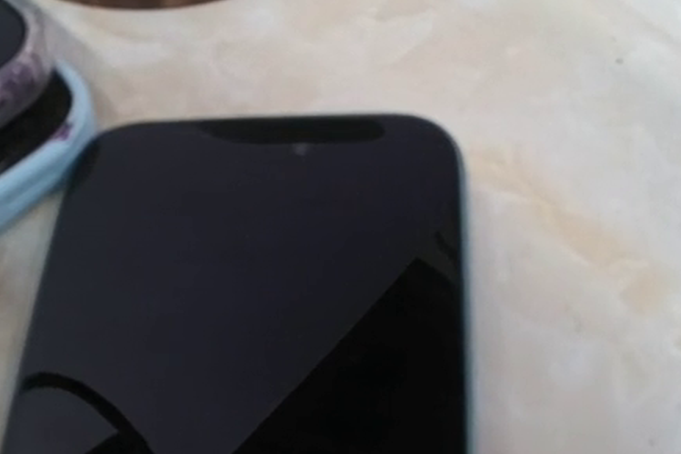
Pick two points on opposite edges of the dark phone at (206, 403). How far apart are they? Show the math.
Physical size: about 7.1 cm
Edges: (11, 403), (468, 403)
Size in the image = 468 - 11 = 457 px
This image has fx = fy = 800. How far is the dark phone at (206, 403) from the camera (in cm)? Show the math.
Depth = focal length * physical size / size in the image = 800 * 7.1 / 457 = 12.4 cm
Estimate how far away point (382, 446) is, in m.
0.12
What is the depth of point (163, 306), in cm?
12.8
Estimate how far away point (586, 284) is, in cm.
14.1
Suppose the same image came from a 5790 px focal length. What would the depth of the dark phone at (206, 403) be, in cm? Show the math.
Depth = focal length * physical size / size in the image = 5790 * 7.1 / 457 = 90.0 cm
